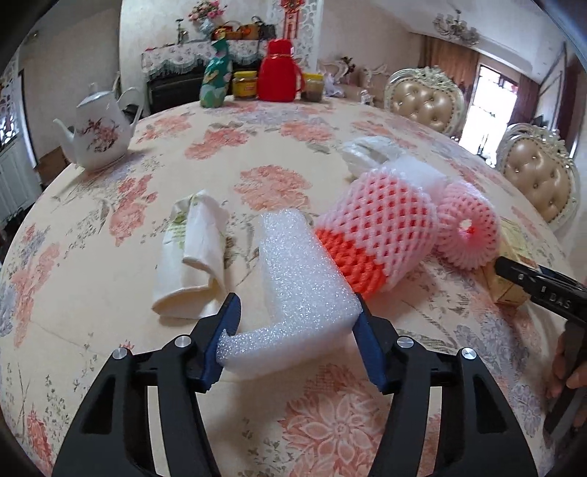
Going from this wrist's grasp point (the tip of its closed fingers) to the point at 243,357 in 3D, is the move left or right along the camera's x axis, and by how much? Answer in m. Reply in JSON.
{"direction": "left", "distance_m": 0.021}

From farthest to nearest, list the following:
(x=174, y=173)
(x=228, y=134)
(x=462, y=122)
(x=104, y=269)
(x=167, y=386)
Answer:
(x=462, y=122), (x=228, y=134), (x=174, y=173), (x=104, y=269), (x=167, y=386)

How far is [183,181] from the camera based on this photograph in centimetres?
26.2

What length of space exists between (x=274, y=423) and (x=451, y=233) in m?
0.206

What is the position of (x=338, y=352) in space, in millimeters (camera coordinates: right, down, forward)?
(27, 70, 131)

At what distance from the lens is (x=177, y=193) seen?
241 millimetres

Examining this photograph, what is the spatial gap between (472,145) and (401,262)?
5.480m

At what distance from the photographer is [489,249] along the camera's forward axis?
0.531 ft

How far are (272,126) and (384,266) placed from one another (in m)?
0.414

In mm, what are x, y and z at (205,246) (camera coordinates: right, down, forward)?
(-52, 2, 122)

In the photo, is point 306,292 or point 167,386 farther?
point 306,292

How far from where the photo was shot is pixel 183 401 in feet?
0.153

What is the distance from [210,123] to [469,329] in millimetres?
578

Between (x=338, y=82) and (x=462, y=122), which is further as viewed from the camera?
(x=338, y=82)

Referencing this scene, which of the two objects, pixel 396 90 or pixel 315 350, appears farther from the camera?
pixel 396 90

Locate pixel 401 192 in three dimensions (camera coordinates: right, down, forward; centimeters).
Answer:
(7.8, -3.7, 15.0)

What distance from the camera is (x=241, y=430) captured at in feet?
0.297

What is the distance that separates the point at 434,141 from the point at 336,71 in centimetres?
313.8

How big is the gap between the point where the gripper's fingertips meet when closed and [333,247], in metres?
0.044

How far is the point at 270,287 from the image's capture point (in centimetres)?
11.1

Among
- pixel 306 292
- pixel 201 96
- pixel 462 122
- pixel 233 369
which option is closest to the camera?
pixel 233 369

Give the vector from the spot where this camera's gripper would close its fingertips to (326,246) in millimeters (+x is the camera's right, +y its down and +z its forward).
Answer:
(21, -33, 19)

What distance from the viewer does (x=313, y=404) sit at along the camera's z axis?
106 millimetres

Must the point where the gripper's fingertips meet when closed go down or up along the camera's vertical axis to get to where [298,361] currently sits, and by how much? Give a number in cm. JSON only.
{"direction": "down", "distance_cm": 2.4}

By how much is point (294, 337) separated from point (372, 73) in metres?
4.493

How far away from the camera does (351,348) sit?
134 millimetres

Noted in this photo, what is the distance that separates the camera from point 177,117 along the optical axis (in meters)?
0.512
